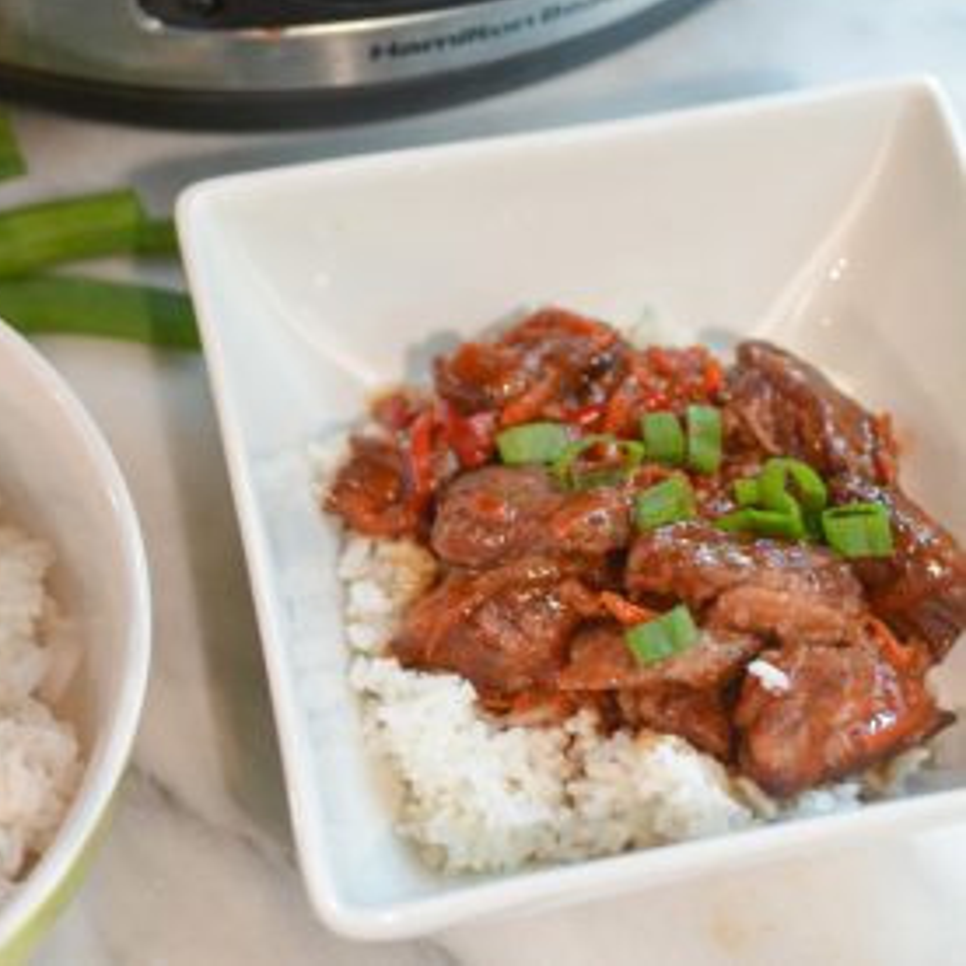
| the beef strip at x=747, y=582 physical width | 2 cm |
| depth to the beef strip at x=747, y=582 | 70 cm |
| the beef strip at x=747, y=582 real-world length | 5 cm |
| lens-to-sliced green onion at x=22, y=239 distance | 79 cm |
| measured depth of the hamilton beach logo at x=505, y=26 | 79 cm |
